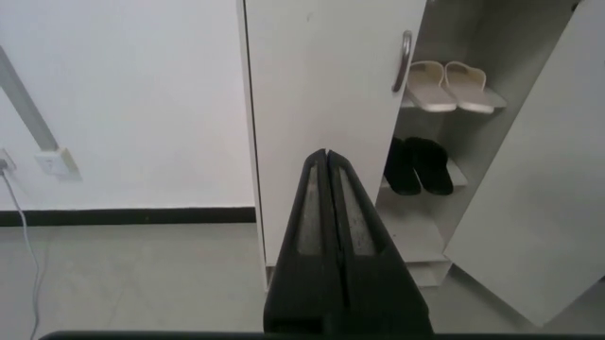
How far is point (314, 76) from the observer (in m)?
0.394

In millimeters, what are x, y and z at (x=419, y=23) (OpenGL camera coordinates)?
(138, 178, -366)

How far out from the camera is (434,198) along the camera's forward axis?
774 millimetres

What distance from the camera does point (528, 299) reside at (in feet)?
1.971

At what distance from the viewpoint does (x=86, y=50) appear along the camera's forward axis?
0.588m

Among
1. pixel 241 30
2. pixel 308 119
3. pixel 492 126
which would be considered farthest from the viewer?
pixel 492 126

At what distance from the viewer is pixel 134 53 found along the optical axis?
59.5 cm

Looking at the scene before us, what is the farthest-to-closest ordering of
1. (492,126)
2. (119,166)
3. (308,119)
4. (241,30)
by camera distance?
(119,166), (492,126), (308,119), (241,30)

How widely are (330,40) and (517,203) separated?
0.433 metres

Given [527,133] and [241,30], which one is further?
[527,133]

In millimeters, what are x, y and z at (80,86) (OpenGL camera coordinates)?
(-452, 178, -630)

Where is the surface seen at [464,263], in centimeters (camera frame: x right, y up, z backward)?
(35.4, -19.8, -67.4)

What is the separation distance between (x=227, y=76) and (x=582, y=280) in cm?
73.4

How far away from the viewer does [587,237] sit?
48.1 cm

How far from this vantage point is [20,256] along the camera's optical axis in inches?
31.72

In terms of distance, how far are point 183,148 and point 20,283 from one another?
1.730ft

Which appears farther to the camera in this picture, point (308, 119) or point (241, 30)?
point (308, 119)

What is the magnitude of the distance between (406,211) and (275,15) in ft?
2.020

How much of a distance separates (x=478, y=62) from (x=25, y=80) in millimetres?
893

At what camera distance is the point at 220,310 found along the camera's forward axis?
0.723 m

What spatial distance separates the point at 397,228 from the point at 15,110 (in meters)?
0.887

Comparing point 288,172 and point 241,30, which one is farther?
point 288,172

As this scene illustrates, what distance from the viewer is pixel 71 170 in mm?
754
